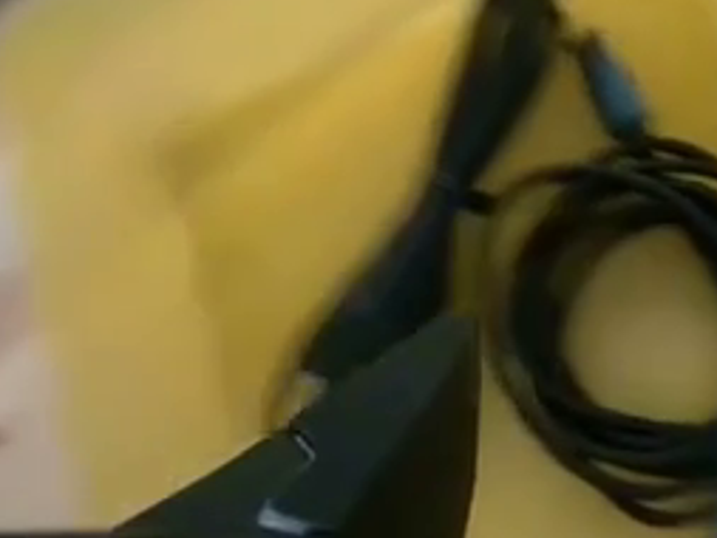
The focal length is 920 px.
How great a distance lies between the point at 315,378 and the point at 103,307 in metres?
0.072

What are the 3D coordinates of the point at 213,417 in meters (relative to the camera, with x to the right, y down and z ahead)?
(-0.039, 0.042, 0.285)

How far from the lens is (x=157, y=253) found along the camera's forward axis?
0.297 meters

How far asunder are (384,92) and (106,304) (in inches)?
4.11

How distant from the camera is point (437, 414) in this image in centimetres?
8.4

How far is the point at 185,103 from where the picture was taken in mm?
302

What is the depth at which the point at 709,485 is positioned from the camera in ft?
0.777

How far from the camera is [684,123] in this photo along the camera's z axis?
25.7 centimetres

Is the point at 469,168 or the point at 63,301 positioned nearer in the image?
the point at 469,168

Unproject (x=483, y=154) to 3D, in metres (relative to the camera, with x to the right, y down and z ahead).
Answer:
(0.036, -0.033, 0.260)

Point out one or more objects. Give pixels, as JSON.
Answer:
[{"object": "black cables", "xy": [616, 293]}]

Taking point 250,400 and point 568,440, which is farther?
point 250,400

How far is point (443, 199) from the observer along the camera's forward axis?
0.853 feet

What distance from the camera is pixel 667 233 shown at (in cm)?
25.3

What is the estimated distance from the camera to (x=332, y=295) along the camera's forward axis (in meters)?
0.280

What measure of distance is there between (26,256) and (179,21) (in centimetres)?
8.6

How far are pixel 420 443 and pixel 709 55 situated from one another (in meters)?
0.219

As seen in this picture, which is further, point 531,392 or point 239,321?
point 239,321
